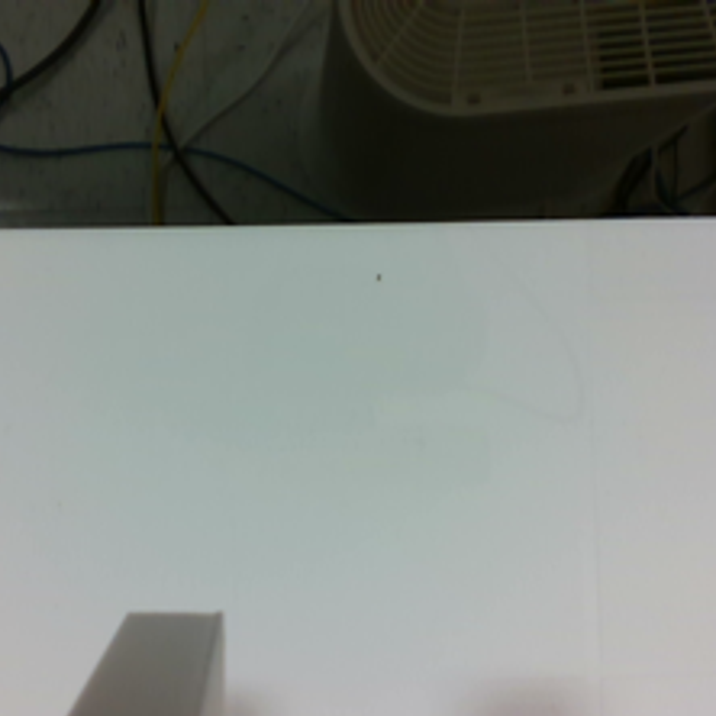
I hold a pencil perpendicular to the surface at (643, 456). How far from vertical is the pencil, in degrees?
0°
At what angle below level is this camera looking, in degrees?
85°
